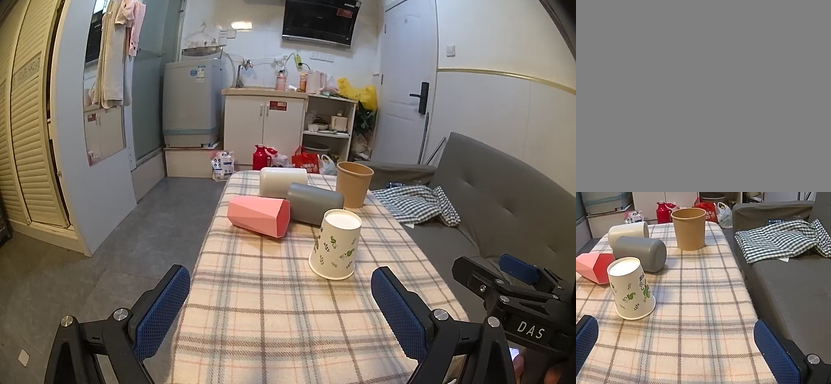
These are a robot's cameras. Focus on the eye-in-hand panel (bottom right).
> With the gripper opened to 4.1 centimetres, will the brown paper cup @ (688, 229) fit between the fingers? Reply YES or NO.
NO
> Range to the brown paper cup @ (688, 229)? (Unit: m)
Close to 0.44 metres.
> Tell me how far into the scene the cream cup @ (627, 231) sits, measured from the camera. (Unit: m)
It's roughly 0.47 metres from the lens.
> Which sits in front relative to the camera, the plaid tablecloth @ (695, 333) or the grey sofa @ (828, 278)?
Pretty sure it's the plaid tablecloth.
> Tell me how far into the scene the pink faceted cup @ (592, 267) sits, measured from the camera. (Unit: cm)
It's roughly 34 centimetres from the lens.
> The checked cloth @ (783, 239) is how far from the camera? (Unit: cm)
Somewhere near 82 centimetres.
